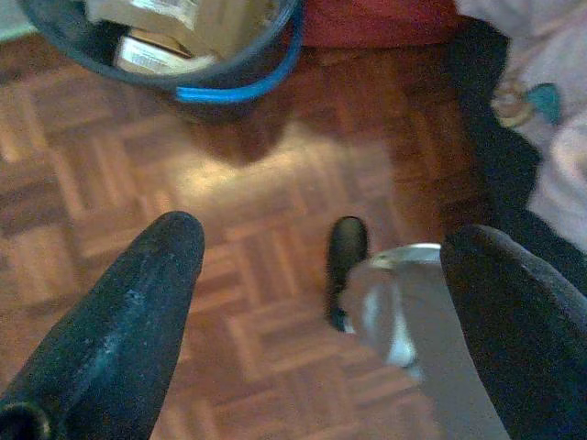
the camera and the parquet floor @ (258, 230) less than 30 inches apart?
yep
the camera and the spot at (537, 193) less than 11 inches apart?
nope
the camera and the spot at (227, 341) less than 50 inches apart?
yep
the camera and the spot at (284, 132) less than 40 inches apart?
yep
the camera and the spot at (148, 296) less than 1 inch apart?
nope
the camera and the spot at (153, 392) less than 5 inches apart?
yep
